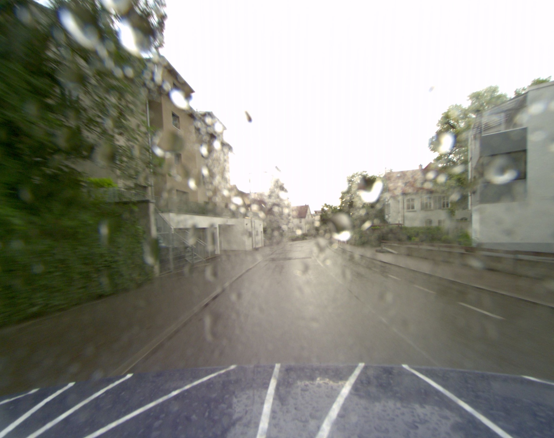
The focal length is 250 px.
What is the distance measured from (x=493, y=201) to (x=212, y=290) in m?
16.3

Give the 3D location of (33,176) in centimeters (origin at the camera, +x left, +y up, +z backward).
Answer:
(573, 98, -597)

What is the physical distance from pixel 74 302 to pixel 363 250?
22.1m

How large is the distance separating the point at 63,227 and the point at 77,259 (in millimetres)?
745

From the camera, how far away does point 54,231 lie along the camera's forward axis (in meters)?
5.03

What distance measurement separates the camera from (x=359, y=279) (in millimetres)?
9038

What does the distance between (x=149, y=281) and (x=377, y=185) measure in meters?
55.5

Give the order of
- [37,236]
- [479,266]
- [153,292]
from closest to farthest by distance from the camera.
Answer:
[37,236] < [153,292] < [479,266]

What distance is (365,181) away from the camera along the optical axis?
185ft

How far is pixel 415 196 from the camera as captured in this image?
38.7 metres

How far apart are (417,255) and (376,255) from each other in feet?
12.3

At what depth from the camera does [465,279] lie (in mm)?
8139

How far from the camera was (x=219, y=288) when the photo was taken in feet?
25.5

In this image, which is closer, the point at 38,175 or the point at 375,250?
the point at 38,175

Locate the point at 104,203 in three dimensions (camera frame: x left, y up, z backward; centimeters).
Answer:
(576, 47, -836)

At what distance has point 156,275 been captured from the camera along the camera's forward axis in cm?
886

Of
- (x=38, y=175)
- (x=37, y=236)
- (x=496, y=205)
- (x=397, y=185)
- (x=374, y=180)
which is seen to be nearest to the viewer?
(x=37, y=236)

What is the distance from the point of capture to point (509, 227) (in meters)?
13.9

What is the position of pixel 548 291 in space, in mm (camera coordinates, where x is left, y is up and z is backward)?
(-7217, -1934, -6373)

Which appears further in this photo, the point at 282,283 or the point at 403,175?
the point at 403,175

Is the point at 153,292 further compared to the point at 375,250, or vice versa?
the point at 375,250

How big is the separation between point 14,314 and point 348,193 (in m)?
55.5

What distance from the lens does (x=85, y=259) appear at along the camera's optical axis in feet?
18.1
